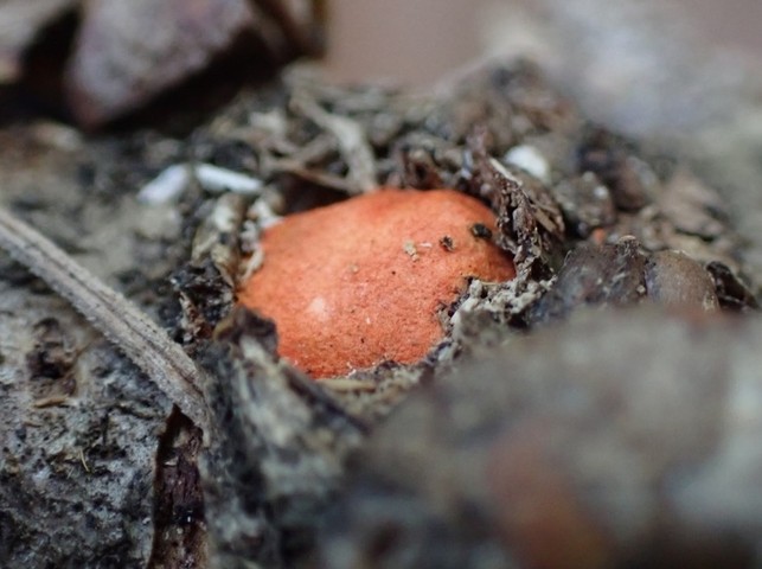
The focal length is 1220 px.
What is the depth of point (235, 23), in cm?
7.9
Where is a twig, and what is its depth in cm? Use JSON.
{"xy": [345, 141], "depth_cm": 7.4}
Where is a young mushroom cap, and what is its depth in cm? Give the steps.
Position in the image: (371, 276)
Endpoints: (264, 314), (494, 229)
Apparent span = √((494 − 264)² + (314 − 229)²) = 245 px
True span ≈ 1.2 cm
Distance = focal length × true span / apparent span = 1220 × 1.2 / 245 = 6.0 cm
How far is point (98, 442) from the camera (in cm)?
5.9
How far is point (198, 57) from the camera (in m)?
0.079
